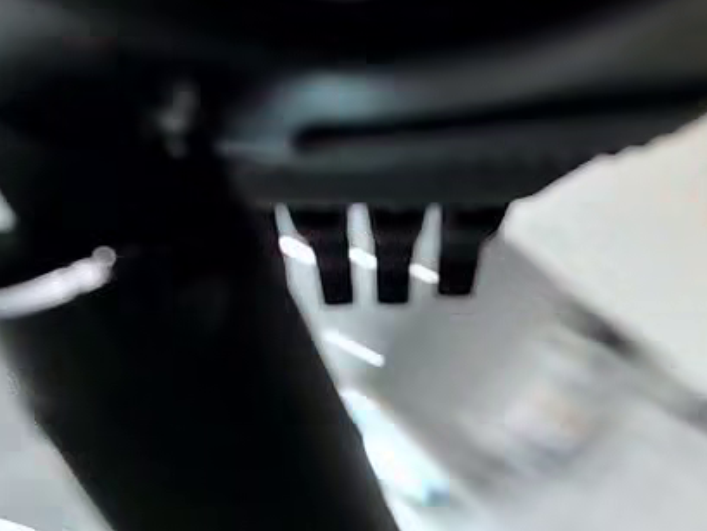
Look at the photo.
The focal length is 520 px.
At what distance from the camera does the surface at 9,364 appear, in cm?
6.6 centimetres
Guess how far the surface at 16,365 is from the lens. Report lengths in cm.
6.5 centimetres
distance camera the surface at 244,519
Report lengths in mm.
69 millimetres
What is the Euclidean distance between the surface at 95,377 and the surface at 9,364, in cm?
1.2 centimetres
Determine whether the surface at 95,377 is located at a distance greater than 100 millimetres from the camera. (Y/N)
N
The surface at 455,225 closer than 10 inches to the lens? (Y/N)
Y
